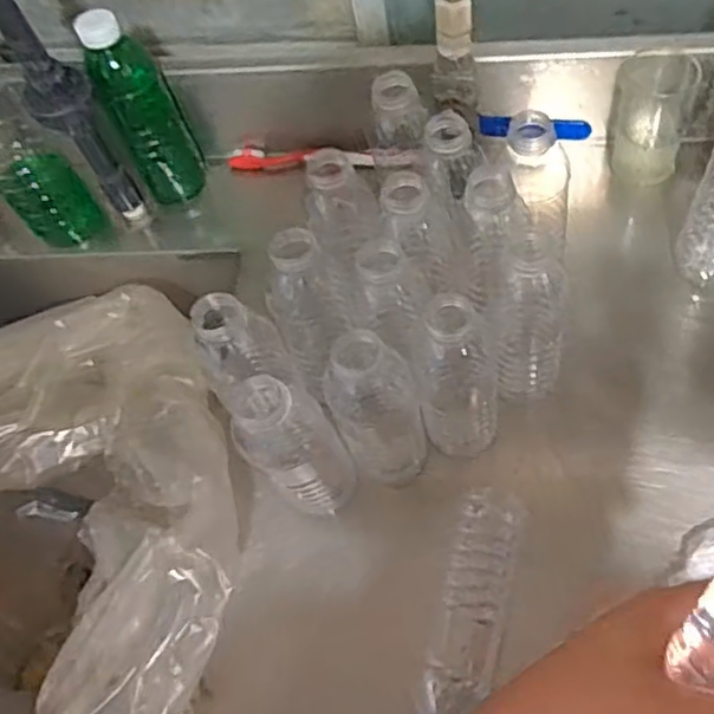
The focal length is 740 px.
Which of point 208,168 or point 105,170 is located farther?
point 208,168

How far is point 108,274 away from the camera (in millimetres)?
744

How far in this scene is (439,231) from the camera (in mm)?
528

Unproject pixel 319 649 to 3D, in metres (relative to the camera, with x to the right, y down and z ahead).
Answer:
(-0.025, 0.217, 0.550)

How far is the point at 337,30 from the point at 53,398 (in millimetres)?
455

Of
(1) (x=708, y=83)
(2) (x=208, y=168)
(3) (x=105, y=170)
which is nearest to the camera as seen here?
(1) (x=708, y=83)

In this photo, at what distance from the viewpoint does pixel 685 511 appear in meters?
0.52

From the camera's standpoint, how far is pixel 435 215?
52.6cm

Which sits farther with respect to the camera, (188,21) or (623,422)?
(188,21)

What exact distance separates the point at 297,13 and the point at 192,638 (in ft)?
1.99

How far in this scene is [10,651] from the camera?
96.2 centimetres

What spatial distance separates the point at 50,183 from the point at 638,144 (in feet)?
1.74

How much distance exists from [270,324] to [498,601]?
241 millimetres

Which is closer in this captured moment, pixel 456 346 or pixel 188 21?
pixel 456 346

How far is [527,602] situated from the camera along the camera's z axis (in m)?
0.52

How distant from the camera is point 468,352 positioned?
0.46 m

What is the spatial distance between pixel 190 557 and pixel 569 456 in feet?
0.94

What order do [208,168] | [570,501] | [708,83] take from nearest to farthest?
[570,501], [708,83], [208,168]

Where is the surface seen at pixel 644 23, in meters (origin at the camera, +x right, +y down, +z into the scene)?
(0.272, -0.314, 0.674)

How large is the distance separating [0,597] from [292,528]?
0.58 m

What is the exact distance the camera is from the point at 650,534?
1.719 ft

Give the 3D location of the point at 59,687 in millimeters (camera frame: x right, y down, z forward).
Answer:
(-194, 221, 521)

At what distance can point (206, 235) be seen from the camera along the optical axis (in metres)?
0.79
